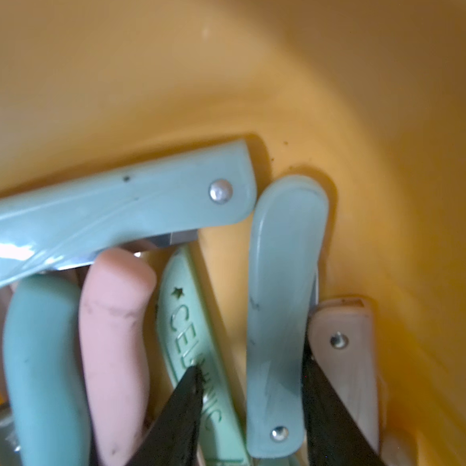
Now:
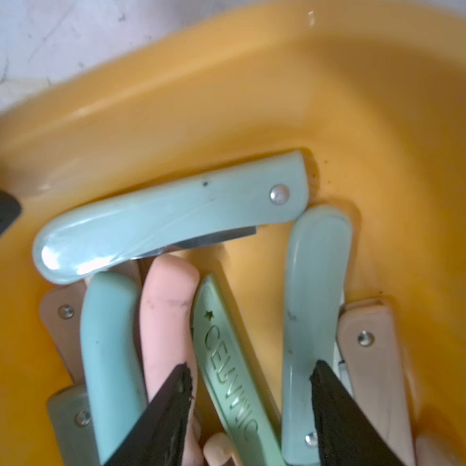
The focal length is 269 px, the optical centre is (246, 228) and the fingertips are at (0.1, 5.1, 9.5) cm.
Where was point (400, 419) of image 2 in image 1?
[369, 422]
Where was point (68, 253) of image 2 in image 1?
out of view
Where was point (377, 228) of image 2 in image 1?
[347, 220]
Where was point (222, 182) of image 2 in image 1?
[148, 177]
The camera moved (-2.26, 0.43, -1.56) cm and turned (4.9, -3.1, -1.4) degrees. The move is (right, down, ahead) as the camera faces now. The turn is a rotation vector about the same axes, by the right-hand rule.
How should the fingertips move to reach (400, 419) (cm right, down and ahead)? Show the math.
Same point in image 1: (369, 422)
Lens distortion: small
Corrected for the turn = (369, 422) rotated by (-4.9, 3.1, 1.4) degrees = (391, 469)
Parallax in y = 469 − 419 = 50 px
Pixels from centre = 469 − 228 = 241 px
Depth = (focal length × move down − pixels from centre × move ahead) ÷ parallax = (269 × 0.43 − 241 × (-1.56)) ÷ 50 = (115.67 − (-375.96)) ÷ 50 = 491.63 ÷ 50 = 9.8 cm
Right of the camera ≈ 5.6 cm
Down from the camera ≈ 6.5 cm
Offset = (right, down, depth) − fingertips = (5.6, 6.5, 9.8) − (0.1, 5.1, 9.5) = (5.5, 1.4, 0.3) cm
Between the fingers? no
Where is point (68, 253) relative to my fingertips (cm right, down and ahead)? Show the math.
Same point in image 1: out of view, so can't triangulate
Depth ≈ 8.9 cm
Right of the camera = (x − centre x) × depth ÷ focal length = (68 − 246) × 8.9 ÷ 269 = -5.9 cm
Down from the camera = (y − centre y) × depth ÷ focal length = (253 − 228) × 8.9 ÷ 269 = 0.8 cm
Offset = (right, down, depth) − fingertips = (-5.9, 0.8, 8.9) − (0.1, 5.1, 9.5) = (-6.0, -4.3, -0.6) cm
Between the fingers? no
